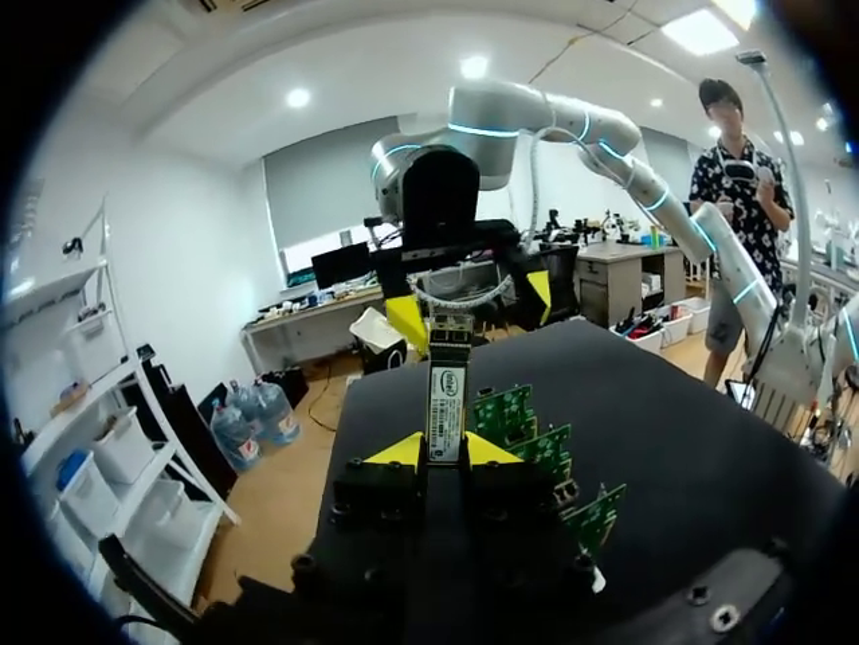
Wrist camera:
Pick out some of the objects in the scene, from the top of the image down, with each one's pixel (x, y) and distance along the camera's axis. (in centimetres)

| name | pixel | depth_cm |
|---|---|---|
| black computer monitor | [349, 262] | 273.2 |
| black office chair | [560, 262] | 194.2 |
| gray cabinet | [608, 274] | 174.0 |
| white plastic bin | [675, 331] | 167.3 |
| white plastic bin | [652, 343] | 163.2 |
| clear plastic water bottle | [246, 399] | 159.3 |
| green circuit board | [505, 419] | 28.1 |
| clear plastic water bottle | [281, 426] | 164.0 |
| clear plastic water bottle | [235, 438] | 136.4 |
| green circuit board | [546, 450] | 20.7 |
| green circuit board | [592, 523] | 13.9 |

